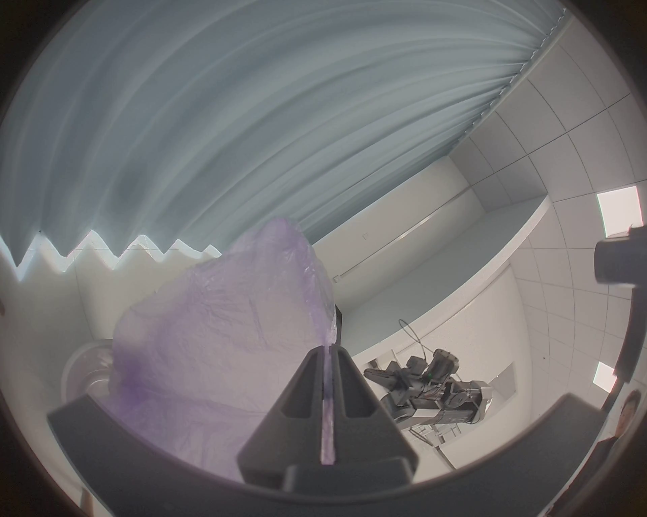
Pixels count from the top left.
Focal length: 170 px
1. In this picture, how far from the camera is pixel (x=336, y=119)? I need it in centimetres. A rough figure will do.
52cm
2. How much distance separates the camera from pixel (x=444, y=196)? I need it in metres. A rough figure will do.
2.02m
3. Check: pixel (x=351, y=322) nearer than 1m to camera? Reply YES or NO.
NO
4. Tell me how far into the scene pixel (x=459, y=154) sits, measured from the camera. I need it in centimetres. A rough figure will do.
175cm
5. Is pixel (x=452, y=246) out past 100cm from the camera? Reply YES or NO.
YES
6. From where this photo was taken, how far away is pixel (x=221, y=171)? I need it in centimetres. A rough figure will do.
49cm
